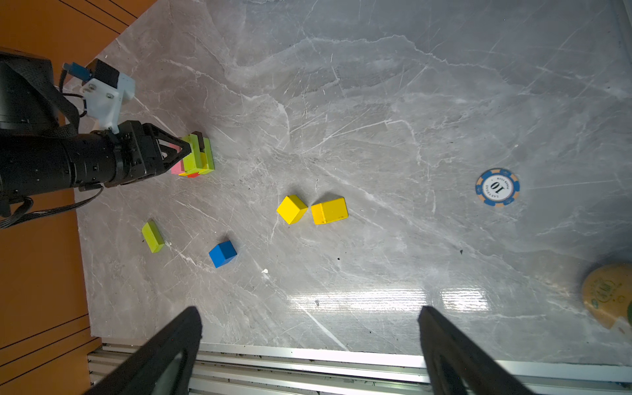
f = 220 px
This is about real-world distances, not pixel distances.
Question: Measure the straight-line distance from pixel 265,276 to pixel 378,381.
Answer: Estimated: 22.2 centimeters.

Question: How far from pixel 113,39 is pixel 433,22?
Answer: It's about 73.5 centimeters.

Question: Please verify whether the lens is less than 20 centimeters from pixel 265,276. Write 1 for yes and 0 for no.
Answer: 0

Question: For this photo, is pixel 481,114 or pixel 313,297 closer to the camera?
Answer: The nearer one is pixel 481,114.

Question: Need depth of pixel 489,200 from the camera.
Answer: Around 25.7 centimeters.

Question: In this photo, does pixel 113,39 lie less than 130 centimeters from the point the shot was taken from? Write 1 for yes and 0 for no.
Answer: 1

